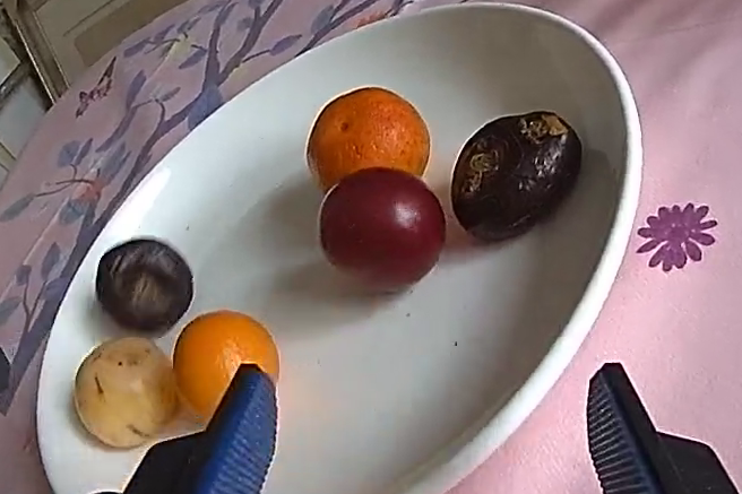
In order to be centred horizontally, the white oval plate at (522, 338) would have to be shifted to the left.
From the red plum at (382, 223), the spot where the dark brown passion fruit at (143, 282) is lies, in the camera's frame, 10.0 cm to the left, 2.5 cm down and 4.4 cm forward.
Vertical direction in the photo, the white oval plate at (522, 338) to the red plum: up.
